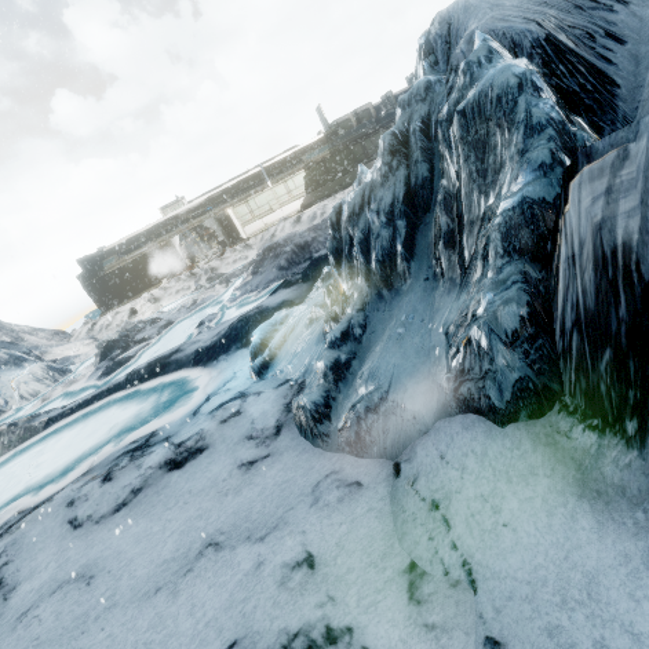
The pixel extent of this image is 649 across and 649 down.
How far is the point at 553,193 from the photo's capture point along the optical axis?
425 cm

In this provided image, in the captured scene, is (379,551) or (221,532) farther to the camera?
(221,532)

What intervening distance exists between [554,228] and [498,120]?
1647 mm

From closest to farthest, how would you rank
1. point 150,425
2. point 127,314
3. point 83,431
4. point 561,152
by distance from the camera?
point 561,152
point 150,425
point 83,431
point 127,314

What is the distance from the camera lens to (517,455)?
441cm

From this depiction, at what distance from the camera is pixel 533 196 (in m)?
4.32

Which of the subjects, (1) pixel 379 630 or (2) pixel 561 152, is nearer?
(1) pixel 379 630

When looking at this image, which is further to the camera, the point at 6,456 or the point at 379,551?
the point at 6,456

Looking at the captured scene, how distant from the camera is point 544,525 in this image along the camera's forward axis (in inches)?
149

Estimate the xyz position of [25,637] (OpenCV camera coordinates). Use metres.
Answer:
(-4.41, 4.64, 6.41)

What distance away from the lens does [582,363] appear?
392 centimetres

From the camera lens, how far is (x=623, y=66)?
632 cm

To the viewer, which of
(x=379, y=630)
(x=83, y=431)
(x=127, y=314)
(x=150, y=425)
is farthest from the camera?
(x=127, y=314)

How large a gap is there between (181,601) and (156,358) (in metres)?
13.4

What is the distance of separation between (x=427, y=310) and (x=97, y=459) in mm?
10532

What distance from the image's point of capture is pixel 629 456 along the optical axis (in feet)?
11.7

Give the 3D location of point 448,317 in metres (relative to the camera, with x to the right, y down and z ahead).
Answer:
(1.65, -0.08, 5.78)

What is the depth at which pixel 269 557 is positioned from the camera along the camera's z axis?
5.51 m

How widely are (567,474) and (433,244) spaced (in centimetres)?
377

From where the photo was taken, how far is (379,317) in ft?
23.3

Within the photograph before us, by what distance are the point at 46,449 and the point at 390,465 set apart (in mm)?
15286

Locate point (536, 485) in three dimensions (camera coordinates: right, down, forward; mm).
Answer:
(2076, 1576, 4083)

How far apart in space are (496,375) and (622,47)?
553 centimetres
